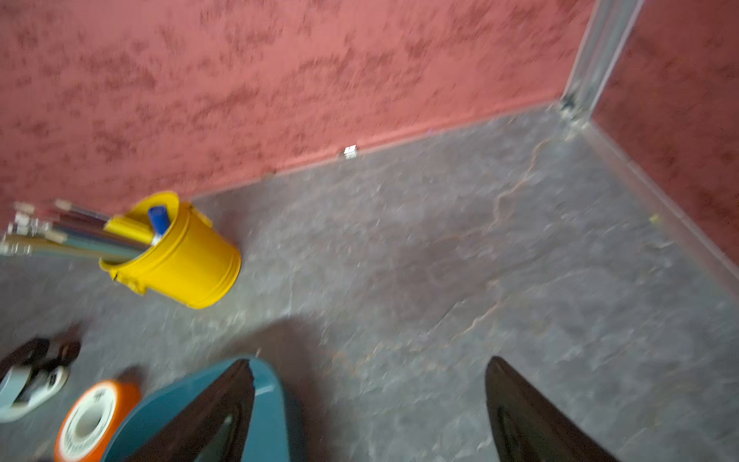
Is the tool tip left of the yellow pen bucket @ [191, 266]? Reply YES or NO.
NO
Could you estimate how far the yellow pen bucket @ [191, 266] is from the camera, in cm?
It's roughly 30.5 cm from the lens.
